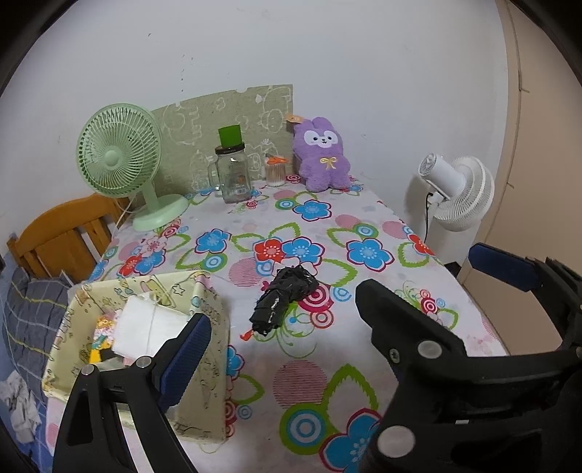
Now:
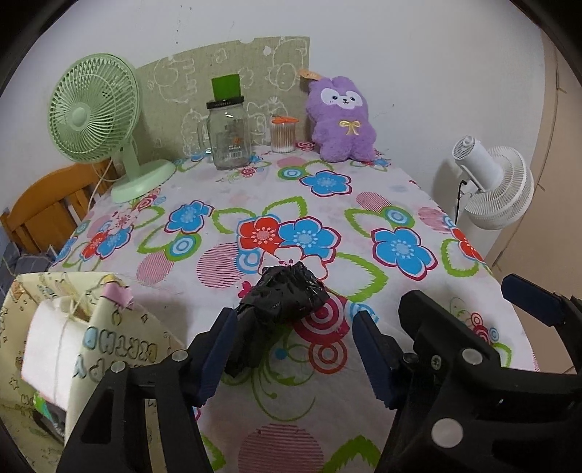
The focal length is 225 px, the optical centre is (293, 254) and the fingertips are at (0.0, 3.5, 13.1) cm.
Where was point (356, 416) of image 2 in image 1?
[343, 352]
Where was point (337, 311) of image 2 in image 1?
[325, 293]
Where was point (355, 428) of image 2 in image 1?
[344, 359]
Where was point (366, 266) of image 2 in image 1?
[342, 265]
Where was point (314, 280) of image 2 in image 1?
[309, 274]
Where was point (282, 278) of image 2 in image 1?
[289, 274]
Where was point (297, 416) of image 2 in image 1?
[307, 354]
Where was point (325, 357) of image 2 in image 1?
[320, 319]
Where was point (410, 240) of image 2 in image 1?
[374, 246]
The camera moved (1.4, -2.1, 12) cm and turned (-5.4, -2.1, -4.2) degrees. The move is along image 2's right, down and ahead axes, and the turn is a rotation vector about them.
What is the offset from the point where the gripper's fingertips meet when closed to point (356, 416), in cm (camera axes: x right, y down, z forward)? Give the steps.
Same point in image 1: (343, 352)
Lens distortion: too large to triangulate
Depth by eye: about 12.4 cm
Right of the camera: about 4.5 cm
Down from the camera: about 11.5 cm
From the fingertips = (right, down, depth) - fingertips = (4.5, 11.5, 12.4) - (0.0, 3.5, 13.1) = (4.5, 8.0, -0.7) cm
Between the fingers? no
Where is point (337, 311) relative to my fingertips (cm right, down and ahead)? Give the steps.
Same point in image 1: (325, 293)
Lens distortion: small
Without the rotation = (325, 293) rotated by (5.4, 2.1, 4.2) degrees = (331, 274)
Disparity in y = 274 - 311 = -37 px
Pixels from centre = 274 - 254 = 20 px
Depth = (focal length * move down - pixels from centre * move ahead) / disparity = (225 * (-2.1) - 20 * 12) / (-37) = (-472.5 - 240) / (-37) = -712.5 / (-37) = 19.3 cm
Right of the camera: about 3.9 cm
Down from the camera: about 5.1 cm
From the fingertips = (right, down, depth) - fingertips = (3.9, 5.1, 19.3) - (0.0, 3.5, 13.1) = (3.9, 1.6, 6.2) cm
Between the fingers? no
